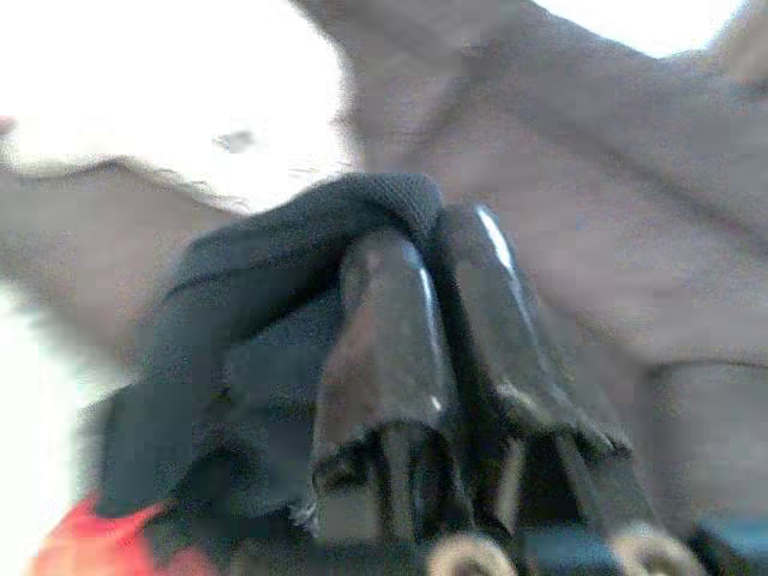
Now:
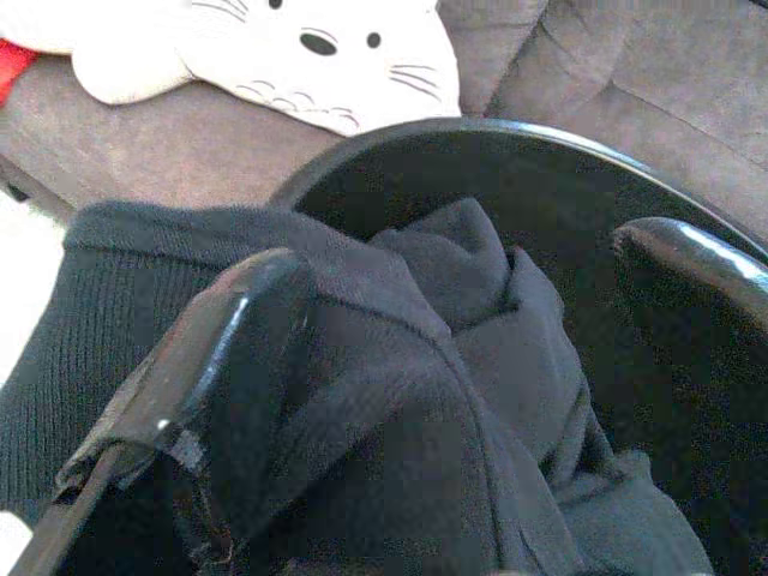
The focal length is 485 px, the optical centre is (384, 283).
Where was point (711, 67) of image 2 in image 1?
[571, 209]
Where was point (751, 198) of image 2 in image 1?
[604, 310]
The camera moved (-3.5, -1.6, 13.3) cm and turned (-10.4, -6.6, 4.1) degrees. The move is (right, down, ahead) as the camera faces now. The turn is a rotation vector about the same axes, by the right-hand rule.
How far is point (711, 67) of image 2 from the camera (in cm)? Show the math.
Match in image 1: (571, 209)
Lens distortion: small
With the camera's turn undone = (571, 209) rotated by (10.4, 6.6, -4.1) degrees = (640, 91)
Disparity in x = 640 − 711 = -71 px
Pixels from centre = 640 − 384 = 256 px
Depth = (focal length × move right − pixels from centre × move ahead) / disparity = (485 × (-3.5) − 256 × 13.3) / (-71) = (-1697.5 − 3404.8) / (-71) = -5102.3 / (-71) = 71.9 cm
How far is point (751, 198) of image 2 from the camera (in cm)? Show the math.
Match in image 1: (604, 310)
Lens distortion: small
With the camera's turn undone = (604, 310) rotated by (10.4, 6.6, -4.1) degrees = (676, 201)
Disparity in x = 676 − 751 = -75 px
Pixels from centre = 676 − 384 = 292 px
Depth = (focal length × move right − pixels from centre × move ahead) / disparity = (485 × (-3.5) − 292 × 13.3) / (-75) = (-1697.5 − 3883.6) / (-75) = -5581.1 / (-75) = 74.4 cm
